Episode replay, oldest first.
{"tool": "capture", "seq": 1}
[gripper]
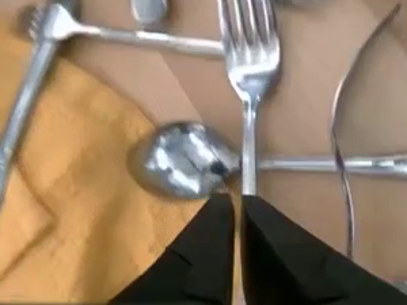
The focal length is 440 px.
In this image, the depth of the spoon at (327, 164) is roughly 199 mm.
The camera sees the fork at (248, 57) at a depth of 213 mm.
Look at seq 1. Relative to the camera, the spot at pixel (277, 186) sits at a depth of 208 mm.
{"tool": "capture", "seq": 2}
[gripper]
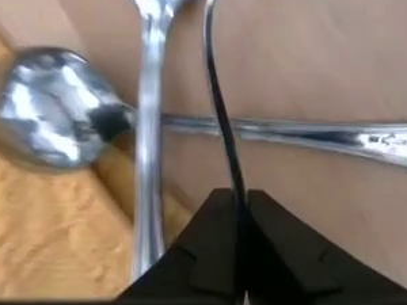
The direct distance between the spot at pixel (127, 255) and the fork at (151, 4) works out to 78 mm.
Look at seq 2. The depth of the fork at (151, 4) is 134 mm.
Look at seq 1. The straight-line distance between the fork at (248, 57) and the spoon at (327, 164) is 63 mm.
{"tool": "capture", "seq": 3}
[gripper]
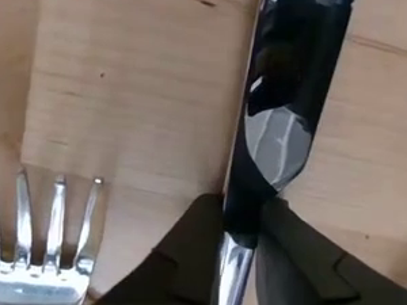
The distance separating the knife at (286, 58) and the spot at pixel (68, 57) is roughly 41 mm.
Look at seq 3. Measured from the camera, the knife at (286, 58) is 83 mm away.
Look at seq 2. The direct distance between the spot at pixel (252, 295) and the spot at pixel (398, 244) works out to 60 mm.
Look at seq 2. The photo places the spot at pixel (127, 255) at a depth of 137 mm.
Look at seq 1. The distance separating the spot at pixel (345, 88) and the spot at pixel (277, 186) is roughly 54 mm.
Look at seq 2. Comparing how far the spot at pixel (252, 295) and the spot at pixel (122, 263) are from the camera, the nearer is the spot at pixel (252, 295).
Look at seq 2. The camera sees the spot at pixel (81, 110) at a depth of 134 mm.
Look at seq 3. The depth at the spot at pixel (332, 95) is 90 mm.
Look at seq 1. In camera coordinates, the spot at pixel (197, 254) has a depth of 71 mm.
